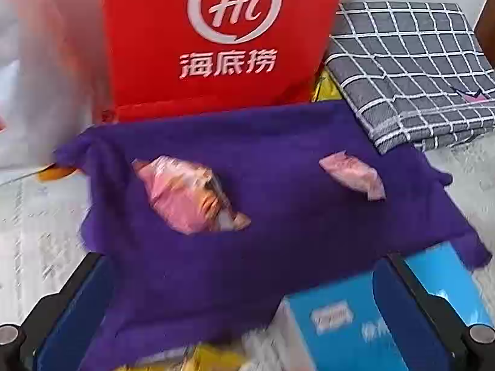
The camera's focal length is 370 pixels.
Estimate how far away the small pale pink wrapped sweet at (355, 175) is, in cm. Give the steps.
Real size ≈ 7.2 cm
Edges: (324, 158), (385, 191)
Size in the image = √((385 − 324)² + (191 − 158)²) = 69 px
Depth = focal length × real size ÷ size in the image = 370 × 7.2 ÷ 69 = 38.6 cm
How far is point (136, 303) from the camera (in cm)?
23.8
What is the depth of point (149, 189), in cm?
29.1
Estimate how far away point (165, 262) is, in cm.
29.1
